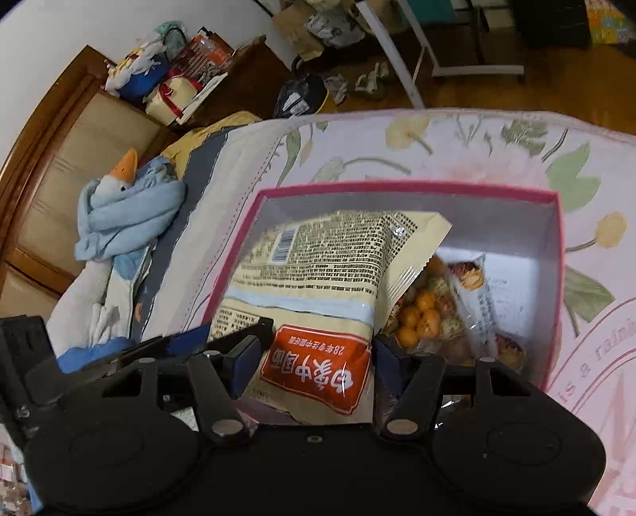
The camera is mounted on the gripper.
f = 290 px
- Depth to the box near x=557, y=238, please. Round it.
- The distance from the camera to the box near x=557, y=238 is 14 cm.
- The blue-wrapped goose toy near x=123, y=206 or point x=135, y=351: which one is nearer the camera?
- Between the blue-wrapped goose toy near x=123, y=206 and point x=135, y=351, the one more in the foreground is point x=135, y=351.
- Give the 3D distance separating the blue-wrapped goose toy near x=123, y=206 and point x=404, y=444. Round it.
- The distance from the blue-wrapped goose toy near x=123, y=206 to point x=404, y=444 is 77 cm.
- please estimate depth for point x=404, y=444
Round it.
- Looking through the camera, point x=404, y=444 is about 5 cm away.
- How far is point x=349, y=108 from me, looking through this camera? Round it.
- From where the picture was taken, point x=349, y=108 is about 113 cm away.
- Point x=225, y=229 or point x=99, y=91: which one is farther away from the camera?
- Depth comparison of point x=225, y=229 and point x=99, y=91: the farther is point x=99, y=91.
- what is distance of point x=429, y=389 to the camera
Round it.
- Along the camera's viewing axis, point x=429, y=389 is 7 cm out.
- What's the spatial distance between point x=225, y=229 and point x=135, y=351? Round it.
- The estimated distance from point x=135, y=351 to point x=225, y=229 is 39 cm.
